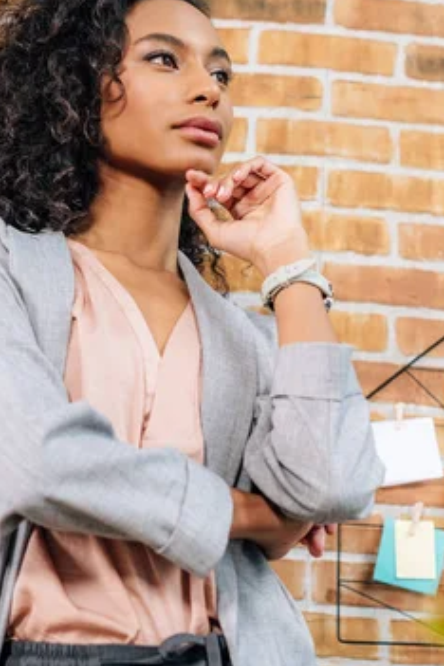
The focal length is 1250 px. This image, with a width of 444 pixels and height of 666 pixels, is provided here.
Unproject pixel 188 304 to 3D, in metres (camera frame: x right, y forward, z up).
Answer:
(-0.04, 1.58, 0.04)

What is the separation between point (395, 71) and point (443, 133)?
14cm

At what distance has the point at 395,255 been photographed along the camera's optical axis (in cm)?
215

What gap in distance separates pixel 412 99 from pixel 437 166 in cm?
13

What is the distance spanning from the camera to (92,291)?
1.50 metres

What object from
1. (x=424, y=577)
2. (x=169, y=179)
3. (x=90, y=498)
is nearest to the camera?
(x=90, y=498)

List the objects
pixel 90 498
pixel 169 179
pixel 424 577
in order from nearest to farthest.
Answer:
1. pixel 90 498
2. pixel 169 179
3. pixel 424 577

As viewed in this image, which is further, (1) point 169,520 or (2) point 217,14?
(2) point 217,14

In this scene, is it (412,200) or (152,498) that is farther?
(412,200)

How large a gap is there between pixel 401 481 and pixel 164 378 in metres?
0.73

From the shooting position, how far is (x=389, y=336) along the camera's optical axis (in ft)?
6.96

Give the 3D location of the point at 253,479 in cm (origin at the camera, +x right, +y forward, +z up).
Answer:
(4, 142, -17)

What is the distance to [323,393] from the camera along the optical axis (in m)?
1.41

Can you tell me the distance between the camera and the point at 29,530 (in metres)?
1.33

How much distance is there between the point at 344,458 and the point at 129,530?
30 centimetres

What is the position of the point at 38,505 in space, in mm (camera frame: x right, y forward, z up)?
(-178, 1213, -168)

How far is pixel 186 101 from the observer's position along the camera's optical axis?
160 centimetres

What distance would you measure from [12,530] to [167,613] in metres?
0.19

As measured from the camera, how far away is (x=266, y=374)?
1.57 metres

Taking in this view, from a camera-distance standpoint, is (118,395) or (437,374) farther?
(437,374)

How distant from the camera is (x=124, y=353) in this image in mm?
1436

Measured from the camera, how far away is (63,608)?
1285 mm

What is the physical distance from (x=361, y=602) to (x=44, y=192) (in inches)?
33.8
